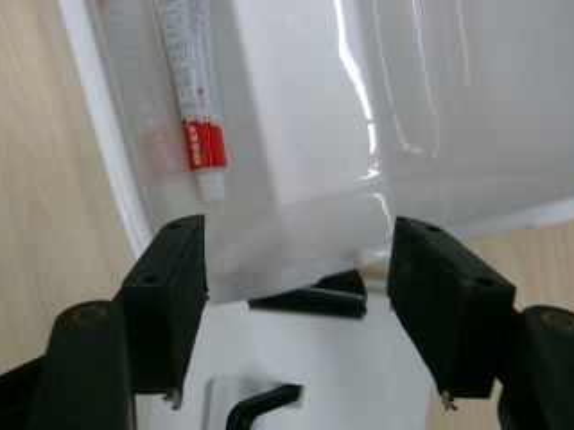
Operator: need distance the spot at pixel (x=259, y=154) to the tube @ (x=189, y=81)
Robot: ~2.3 inches
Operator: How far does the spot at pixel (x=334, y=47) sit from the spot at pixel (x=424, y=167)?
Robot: 3.7 inches
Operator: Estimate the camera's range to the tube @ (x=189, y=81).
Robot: Its depth is about 8.5 inches.
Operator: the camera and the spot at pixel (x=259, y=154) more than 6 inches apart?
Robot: yes
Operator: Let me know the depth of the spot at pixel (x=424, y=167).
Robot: The depth is 10.1 inches.
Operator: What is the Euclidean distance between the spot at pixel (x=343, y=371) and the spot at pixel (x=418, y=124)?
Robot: They're about 6.4 inches apart.
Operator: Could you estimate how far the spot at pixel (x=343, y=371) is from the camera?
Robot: It's about 9.4 inches away.
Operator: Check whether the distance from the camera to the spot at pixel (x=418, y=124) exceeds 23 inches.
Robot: no
